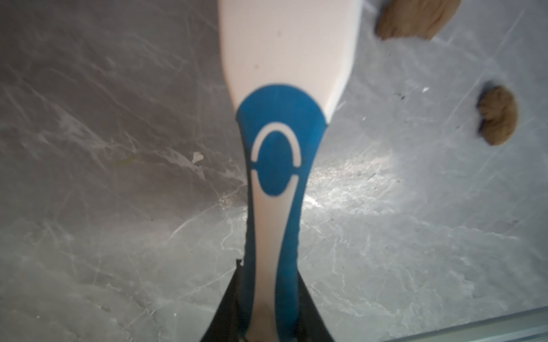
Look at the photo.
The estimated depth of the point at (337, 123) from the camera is 4.4 inches.
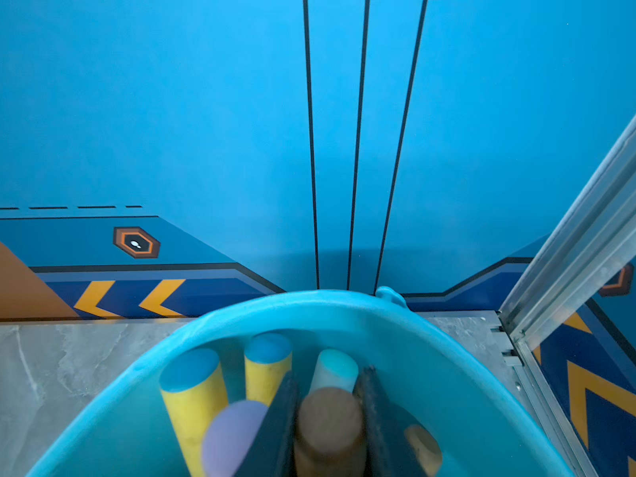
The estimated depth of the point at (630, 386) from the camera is 9.2 inches.
